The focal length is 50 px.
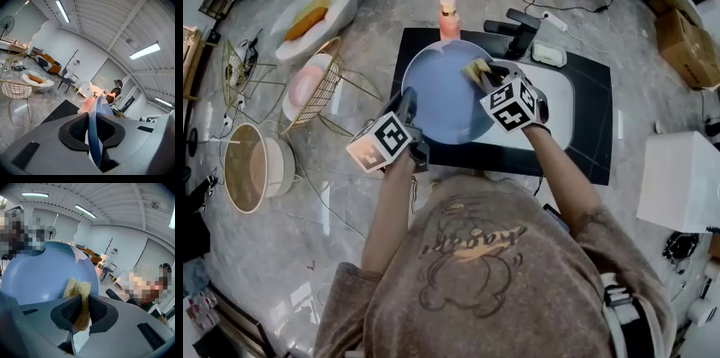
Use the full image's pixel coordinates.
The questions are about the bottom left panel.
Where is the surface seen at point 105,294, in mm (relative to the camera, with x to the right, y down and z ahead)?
(519, 708, 1407)

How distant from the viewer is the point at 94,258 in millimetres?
2931

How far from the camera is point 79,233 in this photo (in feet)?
11.656

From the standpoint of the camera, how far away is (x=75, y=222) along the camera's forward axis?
2.920m

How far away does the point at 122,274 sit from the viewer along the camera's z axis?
5.857 ft

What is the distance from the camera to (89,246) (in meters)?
3.856

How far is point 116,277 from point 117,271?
0.312 meters

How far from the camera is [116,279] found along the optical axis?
242.7 centimetres

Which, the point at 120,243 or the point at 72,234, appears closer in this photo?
the point at 120,243

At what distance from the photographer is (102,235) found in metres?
2.938

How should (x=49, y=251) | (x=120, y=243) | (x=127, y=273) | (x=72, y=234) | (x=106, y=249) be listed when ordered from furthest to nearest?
1. (x=72, y=234)
2. (x=106, y=249)
3. (x=120, y=243)
4. (x=127, y=273)
5. (x=49, y=251)

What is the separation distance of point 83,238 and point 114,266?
3458mm

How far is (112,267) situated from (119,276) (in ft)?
1.783

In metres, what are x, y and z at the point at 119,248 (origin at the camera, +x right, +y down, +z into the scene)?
(1.634, -1.098, 2.249)

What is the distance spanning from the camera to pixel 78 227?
3.243 m

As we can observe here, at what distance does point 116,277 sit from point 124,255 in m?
1.154

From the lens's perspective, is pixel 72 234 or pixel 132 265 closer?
pixel 132 265
